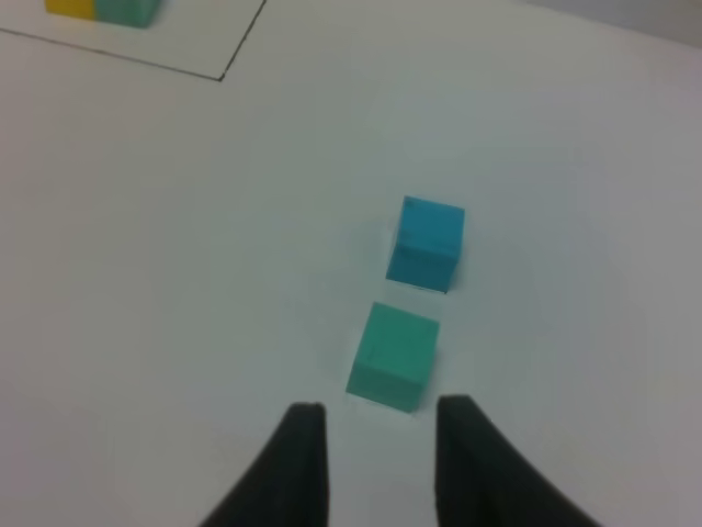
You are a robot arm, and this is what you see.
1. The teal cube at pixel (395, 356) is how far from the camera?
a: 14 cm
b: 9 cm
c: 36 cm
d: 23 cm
c
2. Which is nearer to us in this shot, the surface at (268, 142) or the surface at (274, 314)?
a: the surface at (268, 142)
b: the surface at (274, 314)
b
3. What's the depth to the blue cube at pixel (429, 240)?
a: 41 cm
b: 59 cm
a
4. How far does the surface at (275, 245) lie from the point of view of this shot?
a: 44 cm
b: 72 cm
a
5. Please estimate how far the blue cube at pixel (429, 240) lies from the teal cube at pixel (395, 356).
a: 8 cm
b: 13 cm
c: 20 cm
a
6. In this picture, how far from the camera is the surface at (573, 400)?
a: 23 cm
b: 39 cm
b
